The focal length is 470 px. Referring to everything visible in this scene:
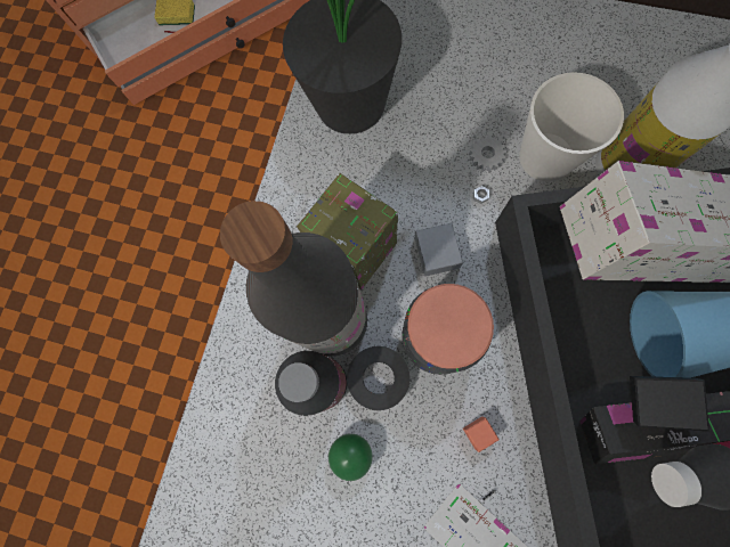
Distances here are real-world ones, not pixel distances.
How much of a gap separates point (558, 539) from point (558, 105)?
43.1 centimetres

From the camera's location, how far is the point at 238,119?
56.84 inches

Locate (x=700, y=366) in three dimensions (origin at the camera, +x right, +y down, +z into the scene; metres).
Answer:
(0.290, 0.080, 0.406)

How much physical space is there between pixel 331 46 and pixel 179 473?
1.491 feet

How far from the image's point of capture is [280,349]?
0.502 metres

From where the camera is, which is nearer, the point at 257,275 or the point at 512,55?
the point at 257,275

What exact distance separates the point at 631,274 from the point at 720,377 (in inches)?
6.88

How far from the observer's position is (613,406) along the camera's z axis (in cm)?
42.9

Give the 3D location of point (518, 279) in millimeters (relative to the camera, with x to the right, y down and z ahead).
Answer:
(151, 6, 462)

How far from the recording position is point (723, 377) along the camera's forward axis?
469 mm

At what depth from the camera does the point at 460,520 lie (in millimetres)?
454

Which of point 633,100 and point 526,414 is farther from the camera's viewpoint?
point 633,100

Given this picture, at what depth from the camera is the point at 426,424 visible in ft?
1.564

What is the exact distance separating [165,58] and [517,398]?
1.396 m

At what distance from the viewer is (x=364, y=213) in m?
0.428

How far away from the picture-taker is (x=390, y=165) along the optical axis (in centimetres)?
54.5

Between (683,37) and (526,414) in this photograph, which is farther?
(683,37)
